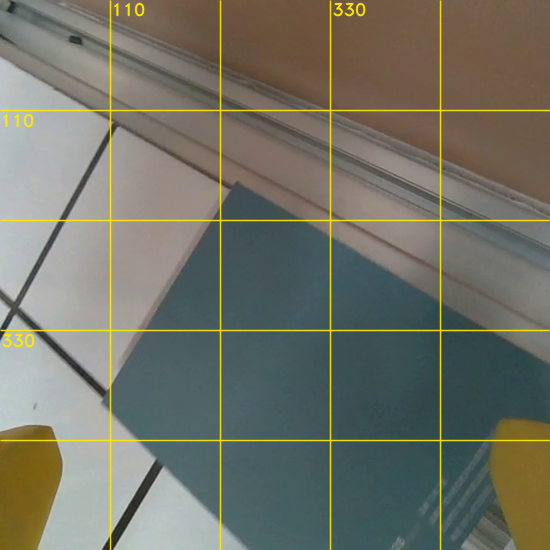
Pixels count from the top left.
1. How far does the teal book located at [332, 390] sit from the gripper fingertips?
about 4.9cm
